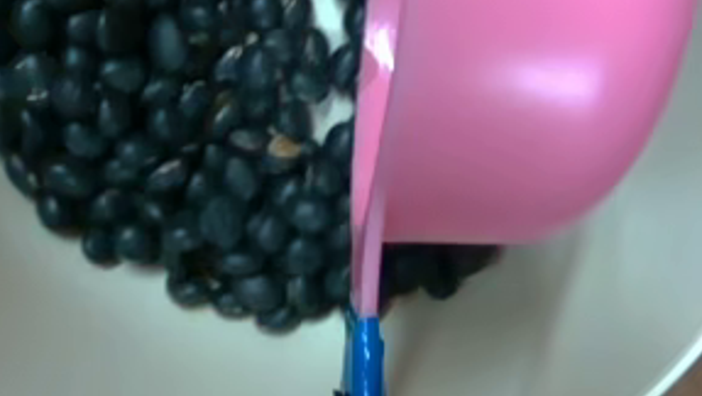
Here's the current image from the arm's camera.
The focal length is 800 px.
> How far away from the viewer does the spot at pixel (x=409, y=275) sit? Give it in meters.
0.18 m
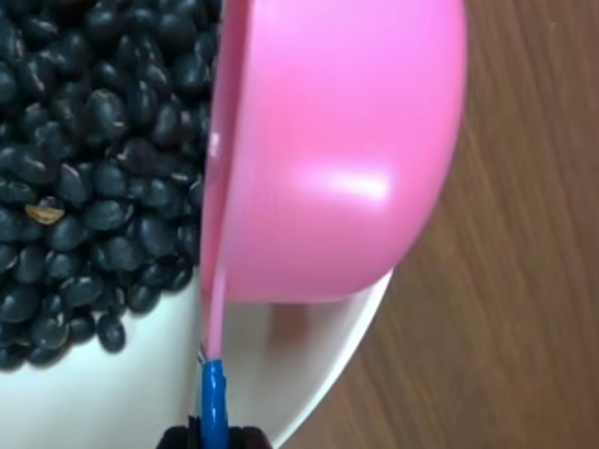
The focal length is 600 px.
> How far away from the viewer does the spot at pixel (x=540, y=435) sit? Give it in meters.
0.32 m
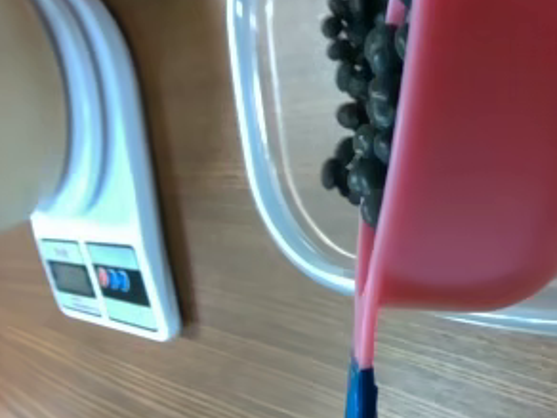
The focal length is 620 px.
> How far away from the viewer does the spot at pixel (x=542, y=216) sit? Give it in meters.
0.08 m
